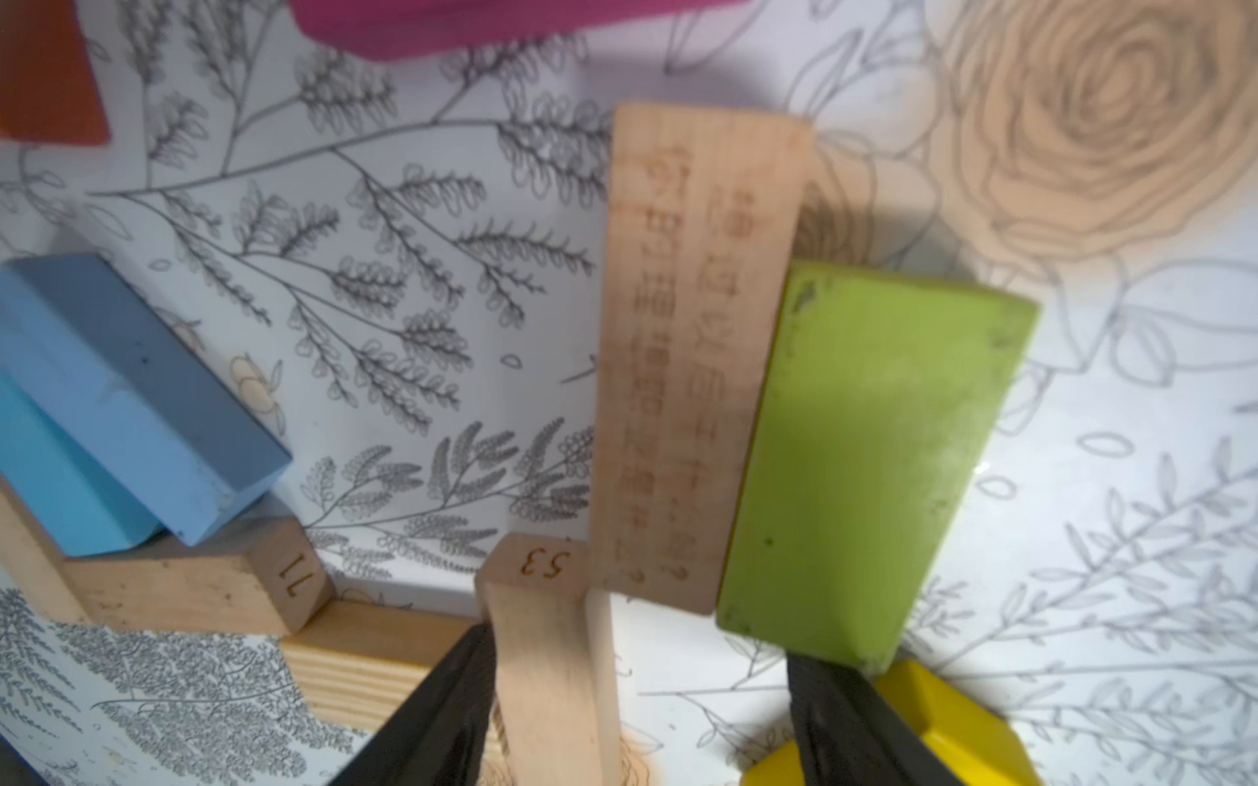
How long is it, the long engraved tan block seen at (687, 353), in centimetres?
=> It's 7.4 cm long.
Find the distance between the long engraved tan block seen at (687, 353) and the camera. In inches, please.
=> It's about 2.5 in away.
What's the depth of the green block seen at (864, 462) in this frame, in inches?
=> Approximately 2.4 in.
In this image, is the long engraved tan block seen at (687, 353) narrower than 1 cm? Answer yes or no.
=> No
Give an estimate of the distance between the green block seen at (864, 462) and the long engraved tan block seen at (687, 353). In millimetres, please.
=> Approximately 29 mm.
